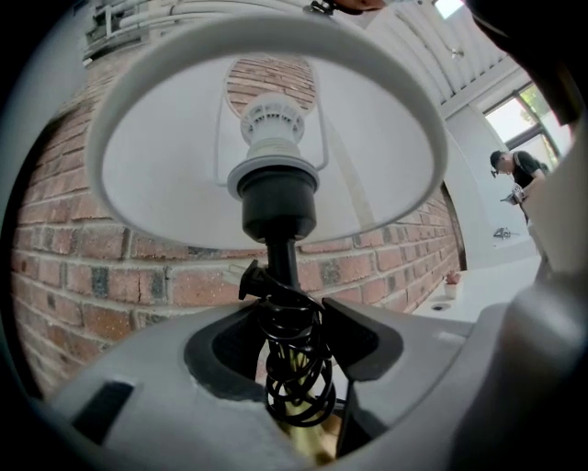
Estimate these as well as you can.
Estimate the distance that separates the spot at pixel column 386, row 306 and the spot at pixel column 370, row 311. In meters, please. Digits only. 0.263
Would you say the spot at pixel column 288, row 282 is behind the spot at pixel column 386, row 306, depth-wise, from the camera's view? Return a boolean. false
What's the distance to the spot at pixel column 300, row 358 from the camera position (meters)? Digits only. 0.078
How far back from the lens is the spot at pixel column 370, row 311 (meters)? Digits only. 0.074
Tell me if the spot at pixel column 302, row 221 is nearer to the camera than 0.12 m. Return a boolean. true
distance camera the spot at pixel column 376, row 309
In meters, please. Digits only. 0.076
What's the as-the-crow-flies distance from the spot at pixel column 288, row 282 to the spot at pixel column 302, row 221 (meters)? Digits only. 0.042
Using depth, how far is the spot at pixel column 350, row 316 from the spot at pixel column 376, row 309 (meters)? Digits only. 0.020
